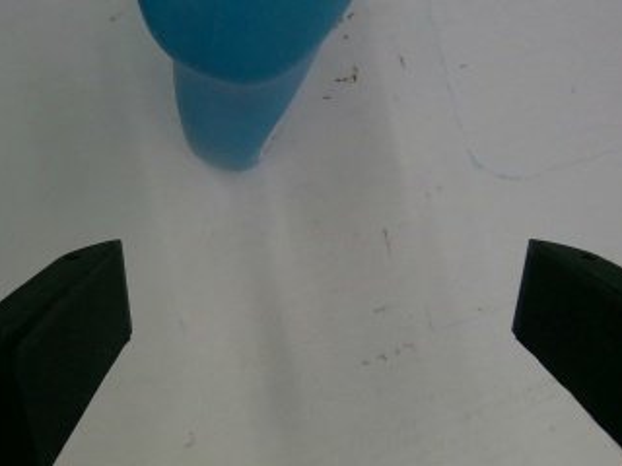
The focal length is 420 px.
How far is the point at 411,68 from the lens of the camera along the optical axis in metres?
0.25

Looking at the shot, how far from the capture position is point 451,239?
25.8 centimetres

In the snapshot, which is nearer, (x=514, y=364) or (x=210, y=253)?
(x=210, y=253)

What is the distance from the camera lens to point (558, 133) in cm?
27.3

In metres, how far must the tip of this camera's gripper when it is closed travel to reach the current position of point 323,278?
0.13

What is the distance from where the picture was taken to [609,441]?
27.6 cm

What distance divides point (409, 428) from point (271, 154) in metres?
0.18

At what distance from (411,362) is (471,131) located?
0.14 meters

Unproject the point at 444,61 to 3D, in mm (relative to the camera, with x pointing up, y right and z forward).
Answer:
(103, 79, 258)

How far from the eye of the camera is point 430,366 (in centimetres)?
25.4

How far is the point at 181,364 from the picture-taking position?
226mm

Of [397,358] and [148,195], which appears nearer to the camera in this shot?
[148,195]

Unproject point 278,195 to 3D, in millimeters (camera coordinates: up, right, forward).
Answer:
(21, -18, 238)

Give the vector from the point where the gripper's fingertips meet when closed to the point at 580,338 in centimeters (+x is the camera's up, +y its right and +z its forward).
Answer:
(-1.4, 4.9, -3.0)

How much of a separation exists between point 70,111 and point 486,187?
0.792 feet

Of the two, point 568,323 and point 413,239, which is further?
point 413,239

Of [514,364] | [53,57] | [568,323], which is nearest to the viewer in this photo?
[568,323]

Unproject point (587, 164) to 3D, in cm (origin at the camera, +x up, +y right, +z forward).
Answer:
(4.4, 17.4, 27.6)

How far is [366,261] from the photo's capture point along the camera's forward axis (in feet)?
0.81

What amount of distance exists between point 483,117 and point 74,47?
0.777 feet

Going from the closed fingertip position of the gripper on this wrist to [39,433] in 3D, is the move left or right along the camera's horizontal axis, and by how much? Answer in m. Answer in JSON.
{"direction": "left", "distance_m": 0.043}

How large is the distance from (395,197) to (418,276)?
1.92 inches

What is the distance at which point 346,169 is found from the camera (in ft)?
0.81

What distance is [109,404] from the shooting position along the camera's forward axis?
0.22 meters

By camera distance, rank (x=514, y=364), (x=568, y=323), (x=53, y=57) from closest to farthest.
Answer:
(x=568, y=323), (x=53, y=57), (x=514, y=364)

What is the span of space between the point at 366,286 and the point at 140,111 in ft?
0.52

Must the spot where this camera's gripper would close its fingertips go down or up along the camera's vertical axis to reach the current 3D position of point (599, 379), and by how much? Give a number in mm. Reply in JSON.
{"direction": "down", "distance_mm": 20}
